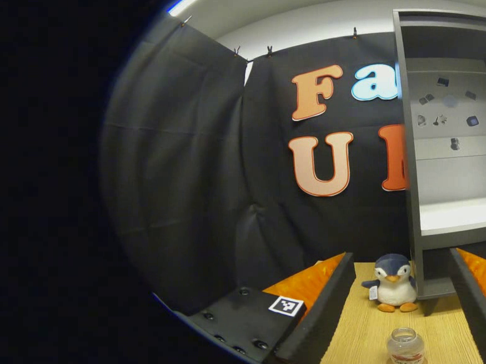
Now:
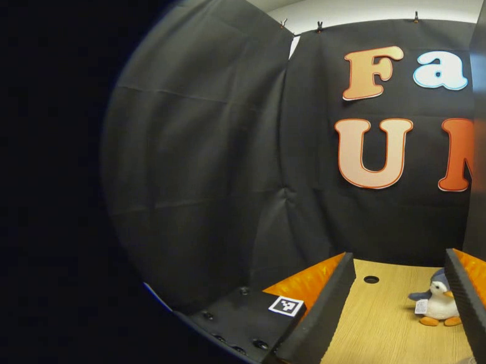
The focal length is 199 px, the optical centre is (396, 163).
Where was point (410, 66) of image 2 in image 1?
[348, 82]
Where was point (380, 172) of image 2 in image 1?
[331, 180]
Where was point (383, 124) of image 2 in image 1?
[328, 139]
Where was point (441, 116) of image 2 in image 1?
[378, 125]
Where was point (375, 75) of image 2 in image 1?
[319, 95]
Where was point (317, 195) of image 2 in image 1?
[282, 207]
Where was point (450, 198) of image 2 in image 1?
[392, 197]
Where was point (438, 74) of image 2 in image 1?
[373, 87]
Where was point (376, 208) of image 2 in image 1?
[333, 213]
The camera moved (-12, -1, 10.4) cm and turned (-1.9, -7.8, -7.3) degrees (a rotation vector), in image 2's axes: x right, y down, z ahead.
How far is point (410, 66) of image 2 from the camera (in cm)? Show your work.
In image 1: (348, 82)
Lens distortion: too large to triangulate
Depth ≈ 80.8 cm
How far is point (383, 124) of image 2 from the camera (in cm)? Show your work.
In image 1: (328, 139)
Lens distortion: too large to triangulate
Depth ≈ 78.6 cm
